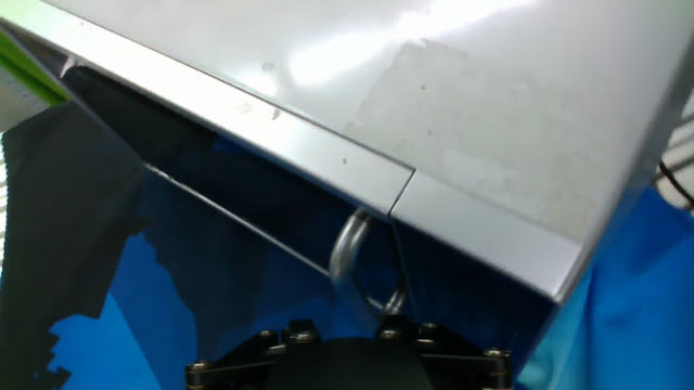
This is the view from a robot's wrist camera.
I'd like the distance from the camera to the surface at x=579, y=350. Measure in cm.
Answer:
40.0 cm from the camera.
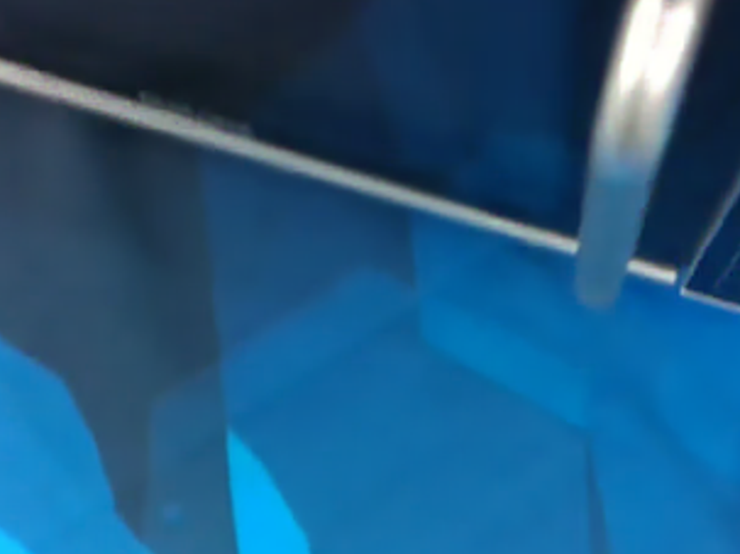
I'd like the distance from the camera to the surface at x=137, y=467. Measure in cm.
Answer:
42.7 cm from the camera.
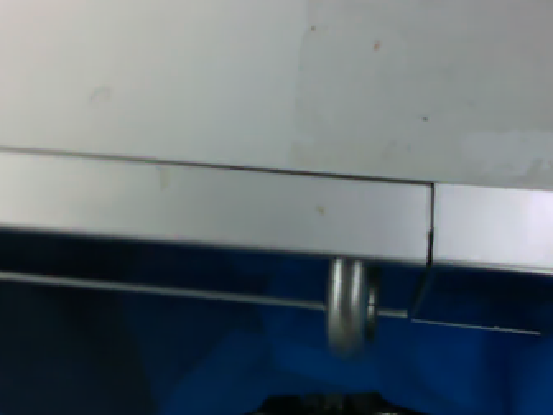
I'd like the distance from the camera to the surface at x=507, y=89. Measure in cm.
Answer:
20.7 cm from the camera.
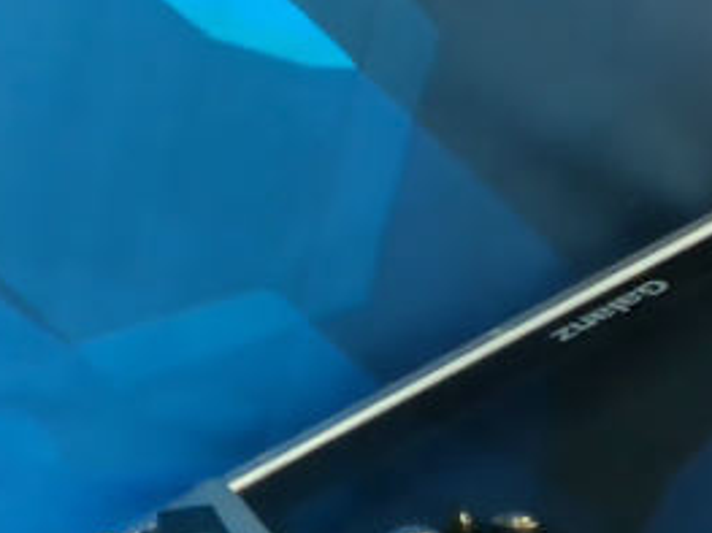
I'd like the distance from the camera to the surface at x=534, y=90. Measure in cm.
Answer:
45.8 cm from the camera.
